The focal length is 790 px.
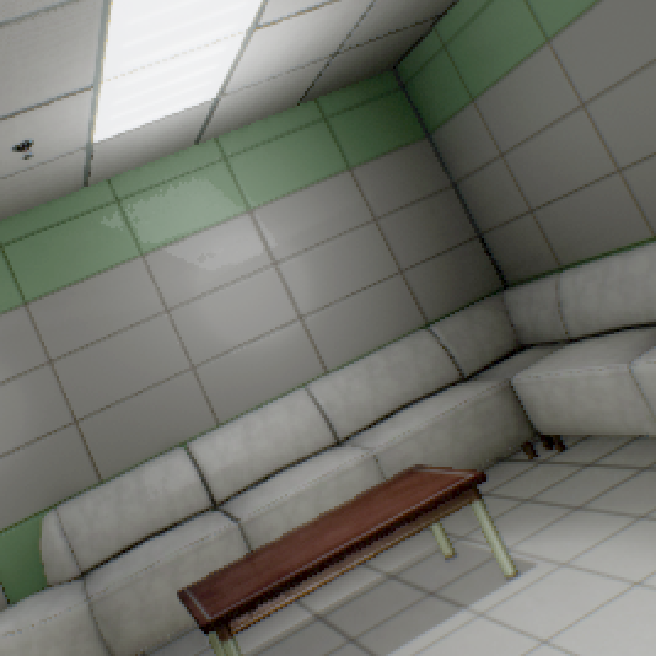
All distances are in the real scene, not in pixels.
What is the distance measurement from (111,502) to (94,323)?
136cm

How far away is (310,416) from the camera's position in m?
6.24

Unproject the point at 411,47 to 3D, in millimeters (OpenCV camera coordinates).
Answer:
(674, -2427, 6794)

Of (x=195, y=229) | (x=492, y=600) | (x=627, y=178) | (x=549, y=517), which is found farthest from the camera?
(x=195, y=229)

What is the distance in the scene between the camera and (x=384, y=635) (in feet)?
13.9

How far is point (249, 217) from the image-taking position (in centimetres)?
653

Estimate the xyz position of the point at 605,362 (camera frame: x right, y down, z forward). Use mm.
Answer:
(1615, 176, 5178)

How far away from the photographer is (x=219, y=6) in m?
4.02

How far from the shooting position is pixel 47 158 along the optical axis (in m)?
4.97

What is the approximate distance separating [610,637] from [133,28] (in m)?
3.39

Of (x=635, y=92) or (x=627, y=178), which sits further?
(x=627, y=178)

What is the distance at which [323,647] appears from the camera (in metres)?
4.37

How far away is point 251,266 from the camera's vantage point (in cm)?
648

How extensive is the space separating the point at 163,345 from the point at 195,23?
2805mm

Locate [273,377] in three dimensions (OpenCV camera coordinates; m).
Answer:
(-0.48, 0.38, 6.43)

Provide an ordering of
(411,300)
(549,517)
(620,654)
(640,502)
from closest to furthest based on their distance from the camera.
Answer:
1. (620,654)
2. (640,502)
3. (549,517)
4. (411,300)

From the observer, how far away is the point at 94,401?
5917 millimetres

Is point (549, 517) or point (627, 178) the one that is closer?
point (549, 517)

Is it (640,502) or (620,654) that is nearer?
(620,654)

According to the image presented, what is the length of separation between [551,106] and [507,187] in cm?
93

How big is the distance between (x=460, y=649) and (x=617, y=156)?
11.1 feet

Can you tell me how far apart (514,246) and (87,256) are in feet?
11.6

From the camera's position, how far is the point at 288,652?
4484 millimetres
